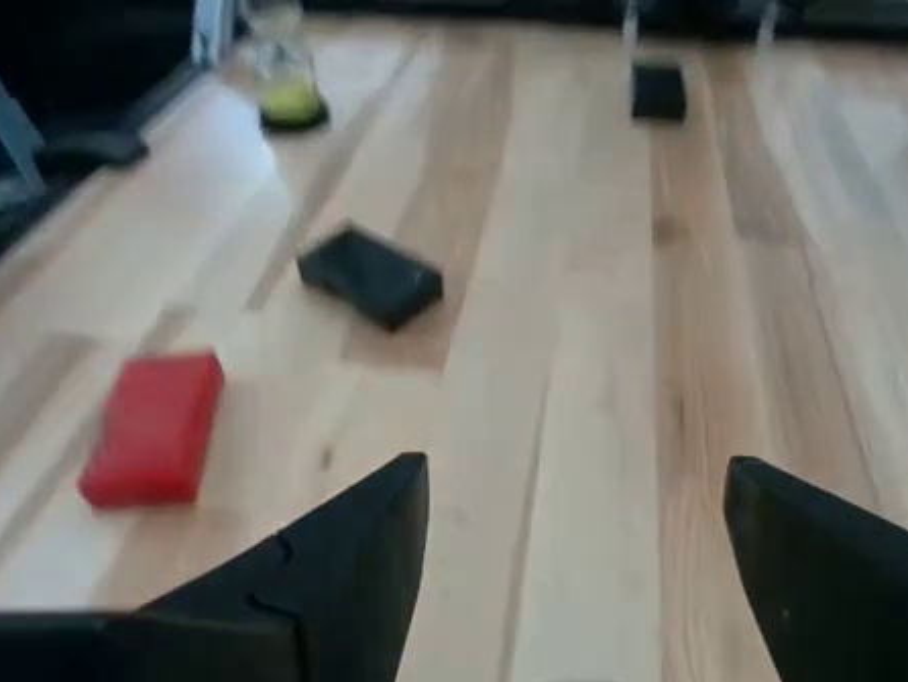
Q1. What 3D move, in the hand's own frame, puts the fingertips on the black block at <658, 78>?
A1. Right by 84 mm, up by 86 mm, forward by 395 mm.

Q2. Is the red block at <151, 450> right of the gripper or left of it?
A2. Left.

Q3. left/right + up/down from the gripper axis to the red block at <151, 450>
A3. Left by 137 mm, down by 48 mm.

